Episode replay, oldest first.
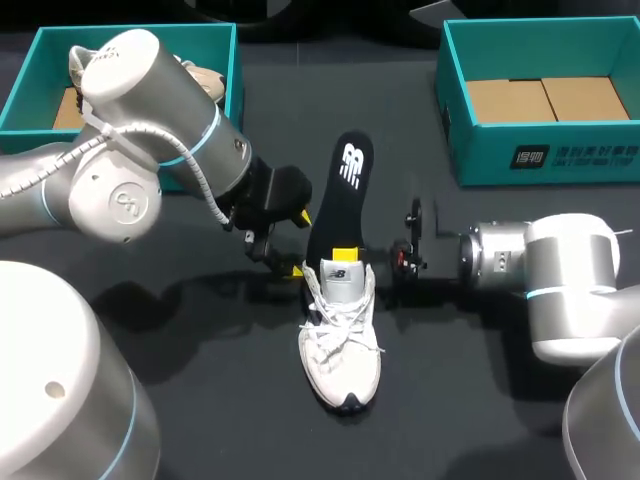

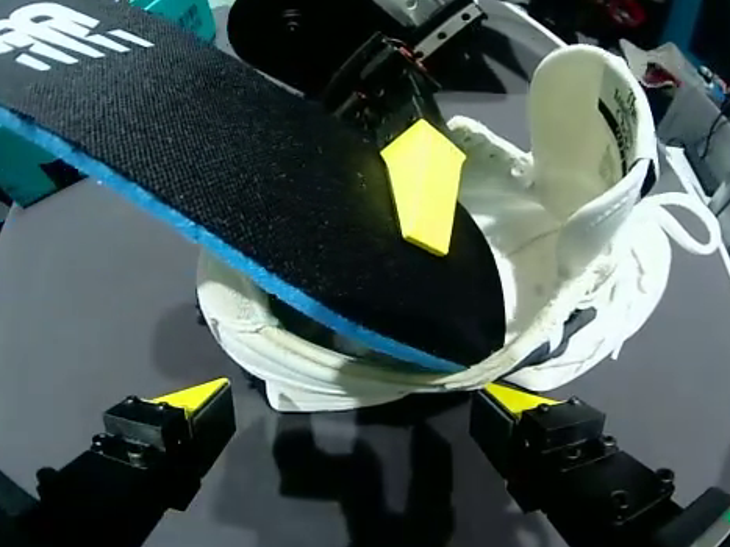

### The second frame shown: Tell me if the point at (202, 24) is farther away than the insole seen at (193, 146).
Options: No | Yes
Yes

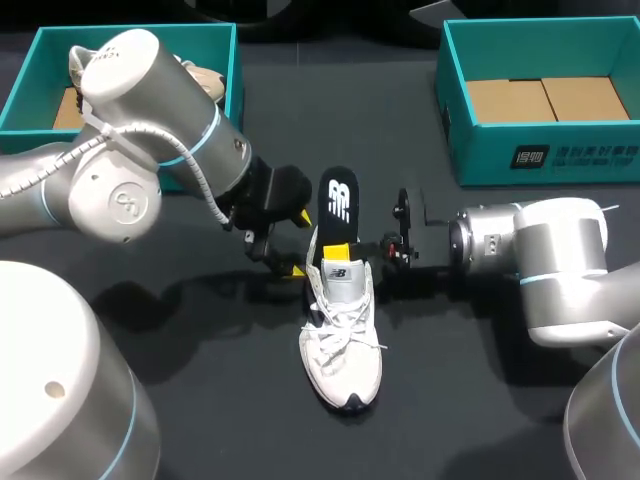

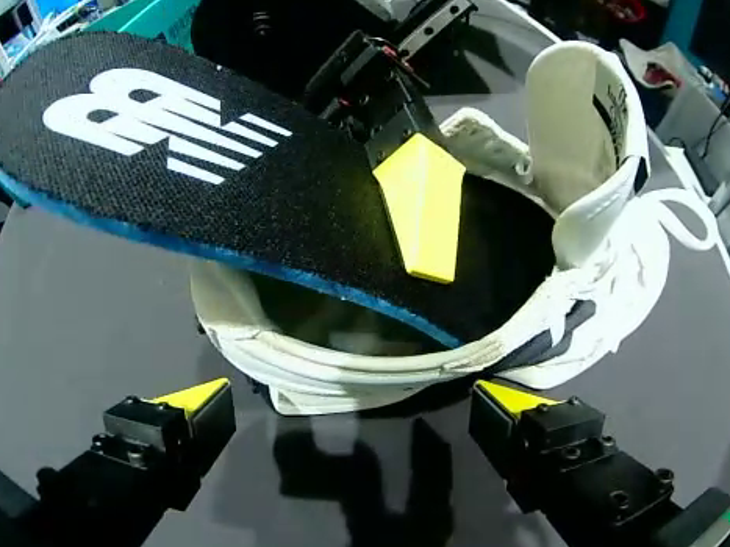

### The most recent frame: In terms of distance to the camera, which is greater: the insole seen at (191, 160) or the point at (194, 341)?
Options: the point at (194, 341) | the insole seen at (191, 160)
the point at (194, 341)

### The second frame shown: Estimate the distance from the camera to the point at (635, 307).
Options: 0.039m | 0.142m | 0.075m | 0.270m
0.142m

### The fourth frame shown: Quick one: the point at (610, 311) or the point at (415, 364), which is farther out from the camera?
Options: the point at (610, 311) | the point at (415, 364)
the point at (610, 311)

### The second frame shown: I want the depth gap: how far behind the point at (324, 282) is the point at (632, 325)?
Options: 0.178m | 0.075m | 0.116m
0.075m

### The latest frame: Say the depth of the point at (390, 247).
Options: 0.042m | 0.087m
0.087m

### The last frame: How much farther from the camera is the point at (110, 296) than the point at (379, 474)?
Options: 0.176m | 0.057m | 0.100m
0.057m

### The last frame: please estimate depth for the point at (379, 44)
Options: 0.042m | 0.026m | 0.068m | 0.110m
0.110m

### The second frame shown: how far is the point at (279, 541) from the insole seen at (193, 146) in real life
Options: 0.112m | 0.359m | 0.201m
0.201m

